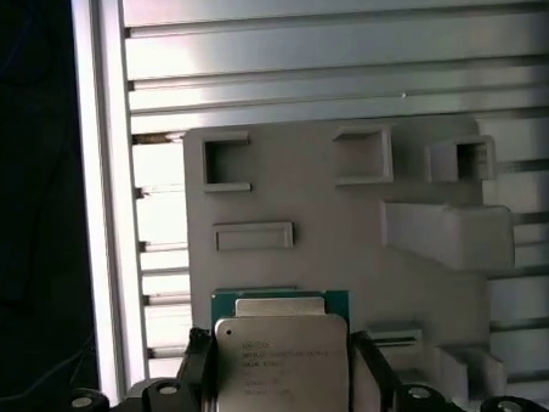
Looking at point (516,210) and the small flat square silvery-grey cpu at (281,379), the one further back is point (516,210).
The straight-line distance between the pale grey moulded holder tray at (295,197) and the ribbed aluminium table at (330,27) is 5.0in.
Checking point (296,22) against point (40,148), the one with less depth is point (296,22).
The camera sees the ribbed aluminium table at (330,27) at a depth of 13.8in.
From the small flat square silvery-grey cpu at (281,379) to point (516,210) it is 10.9in.
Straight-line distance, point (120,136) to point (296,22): 6.0in.
